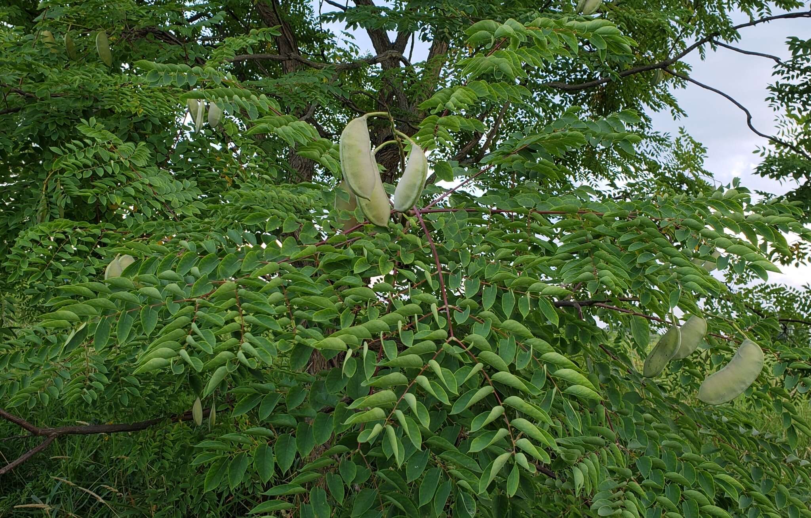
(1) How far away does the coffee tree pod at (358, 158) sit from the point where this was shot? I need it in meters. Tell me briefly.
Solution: Close to 1.36 metres.
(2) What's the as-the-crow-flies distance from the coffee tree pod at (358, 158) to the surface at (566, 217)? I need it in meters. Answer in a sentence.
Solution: I'd say 0.39 metres.
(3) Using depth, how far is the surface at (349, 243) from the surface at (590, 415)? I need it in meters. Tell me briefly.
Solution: Roughly 0.47 metres in a straight line.
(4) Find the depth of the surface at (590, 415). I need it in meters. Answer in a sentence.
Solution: It's roughly 1.53 metres from the lens.
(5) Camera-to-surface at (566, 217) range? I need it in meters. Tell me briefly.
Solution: Looks like 1.56 metres.
